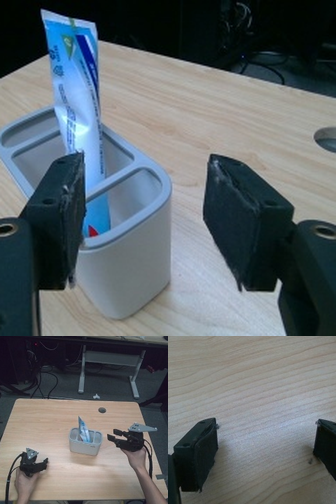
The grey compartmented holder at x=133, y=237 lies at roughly 16.9 centimeters from the camera.
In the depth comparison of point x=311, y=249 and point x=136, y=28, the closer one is point x=311, y=249.
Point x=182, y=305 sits 24.5 centimeters from the camera.
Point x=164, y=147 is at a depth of 38.0 centimeters.
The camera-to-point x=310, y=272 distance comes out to 6.5 centimeters.
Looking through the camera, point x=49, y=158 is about 23.5 centimeters away.
